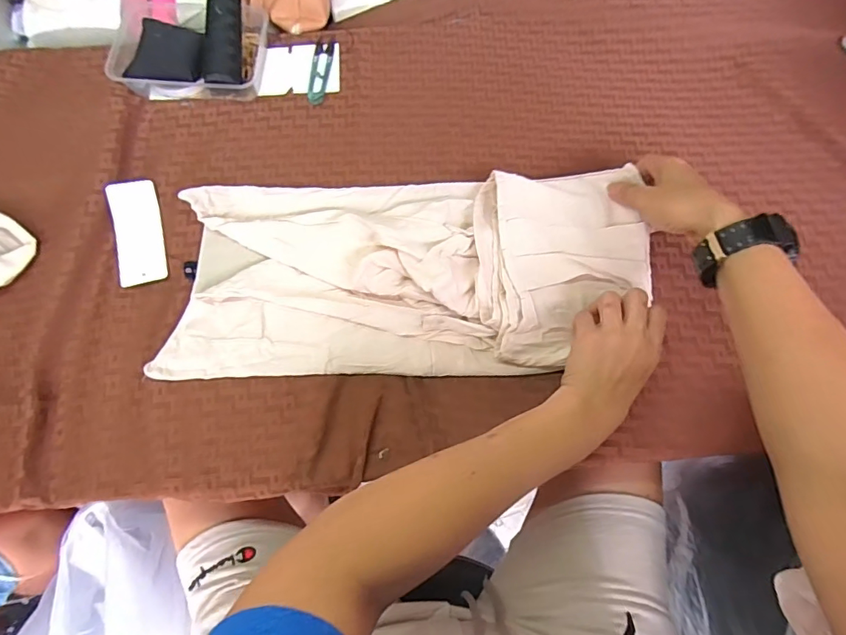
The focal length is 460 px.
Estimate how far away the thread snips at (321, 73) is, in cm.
56.3
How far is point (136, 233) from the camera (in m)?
0.486
